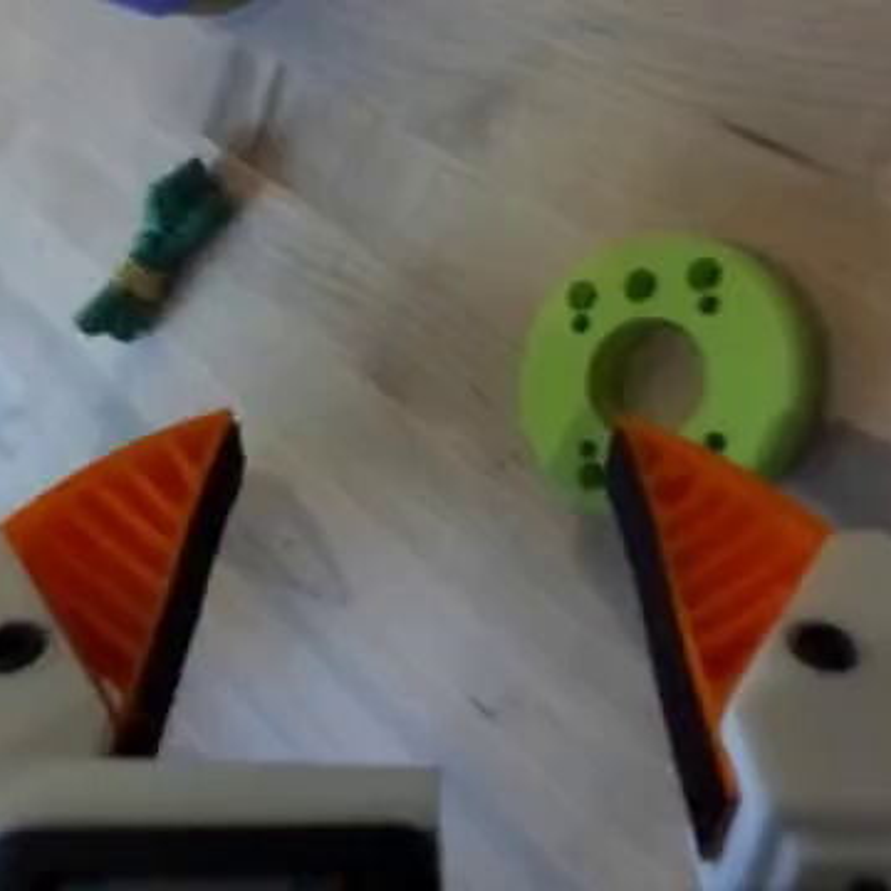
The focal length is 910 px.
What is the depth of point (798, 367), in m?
0.252
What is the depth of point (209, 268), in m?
0.440
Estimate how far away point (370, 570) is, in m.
0.371
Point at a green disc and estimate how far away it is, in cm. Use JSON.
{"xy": [669, 367], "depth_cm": 29.0}
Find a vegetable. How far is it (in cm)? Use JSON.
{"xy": [162, 248], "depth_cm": 42.7}
